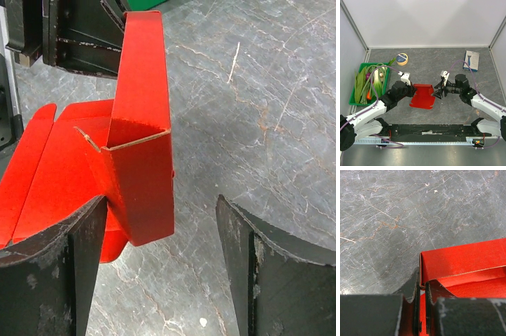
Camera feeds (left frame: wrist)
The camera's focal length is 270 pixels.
Work out how far the gripper fingertips are from the box at (145, 182). Give it in inches. Use a full sentence.
=> The straight-line distance between the gripper tips and the box at (145, 182) is 1.3 inches.
